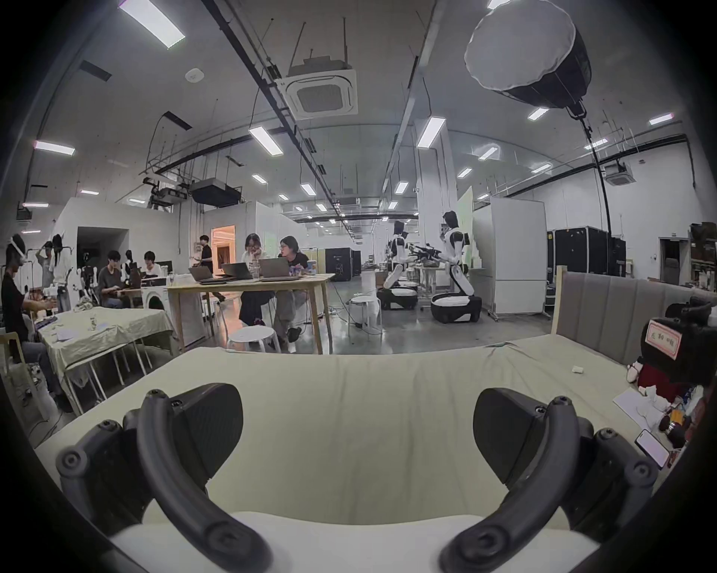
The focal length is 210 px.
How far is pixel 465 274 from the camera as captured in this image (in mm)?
2814

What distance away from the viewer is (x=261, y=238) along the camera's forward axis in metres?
6.621

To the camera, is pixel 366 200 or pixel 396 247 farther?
pixel 366 200

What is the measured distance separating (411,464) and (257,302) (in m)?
2.403

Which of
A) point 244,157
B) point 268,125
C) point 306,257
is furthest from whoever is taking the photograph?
point 244,157

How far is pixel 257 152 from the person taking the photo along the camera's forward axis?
5.924 metres

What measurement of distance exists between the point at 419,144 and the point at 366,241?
15.837ft

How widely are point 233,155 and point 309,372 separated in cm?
838.4

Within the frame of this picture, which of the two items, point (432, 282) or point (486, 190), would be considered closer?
point (432, 282)

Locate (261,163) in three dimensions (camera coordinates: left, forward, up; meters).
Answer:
(3.715, 6.647, 4.714)

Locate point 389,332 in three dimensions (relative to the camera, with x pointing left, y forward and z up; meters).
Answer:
(-0.380, 2.590, -0.561)

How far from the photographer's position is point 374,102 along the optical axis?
13.098ft

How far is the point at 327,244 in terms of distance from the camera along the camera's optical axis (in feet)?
27.213

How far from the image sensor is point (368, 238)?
8349 millimetres

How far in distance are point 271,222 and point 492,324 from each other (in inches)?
297.18

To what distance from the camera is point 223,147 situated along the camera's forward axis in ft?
11.506

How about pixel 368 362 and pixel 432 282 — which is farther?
pixel 432 282

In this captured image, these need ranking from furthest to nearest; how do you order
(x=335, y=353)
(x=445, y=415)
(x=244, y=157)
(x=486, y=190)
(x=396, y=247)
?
(x=486, y=190)
(x=244, y=157)
(x=396, y=247)
(x=335, y=353)
(x=445, y=415)

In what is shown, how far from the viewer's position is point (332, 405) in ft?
1.801

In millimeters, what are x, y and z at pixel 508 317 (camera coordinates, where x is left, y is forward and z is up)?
(-2262, 2706, -458)

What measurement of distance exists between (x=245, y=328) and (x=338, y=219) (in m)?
7.593

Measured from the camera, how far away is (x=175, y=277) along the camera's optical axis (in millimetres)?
1732

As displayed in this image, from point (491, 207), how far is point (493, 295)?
128.5 cm
